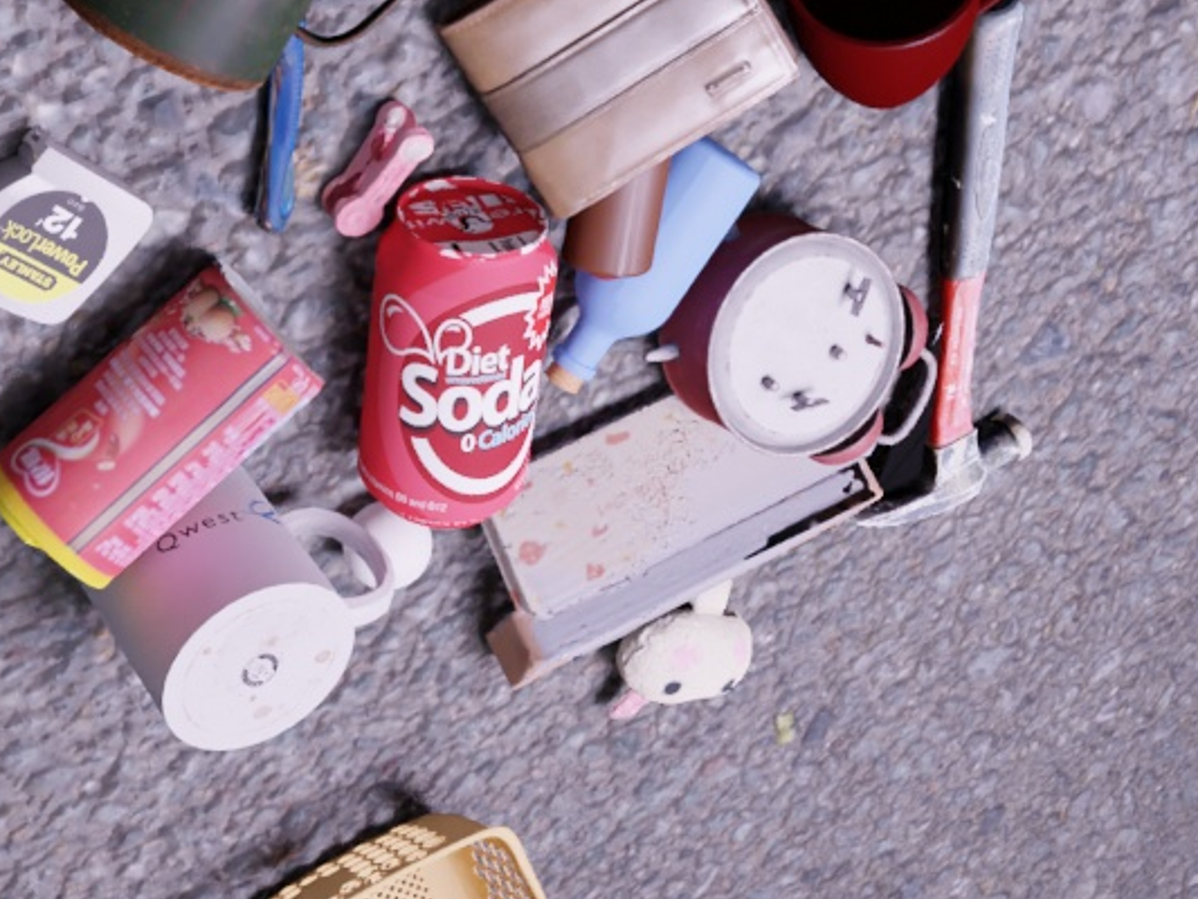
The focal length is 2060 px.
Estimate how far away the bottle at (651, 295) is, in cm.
93.5
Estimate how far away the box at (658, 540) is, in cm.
104.7
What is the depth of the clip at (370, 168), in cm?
83.7
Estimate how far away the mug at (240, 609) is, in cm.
86.2
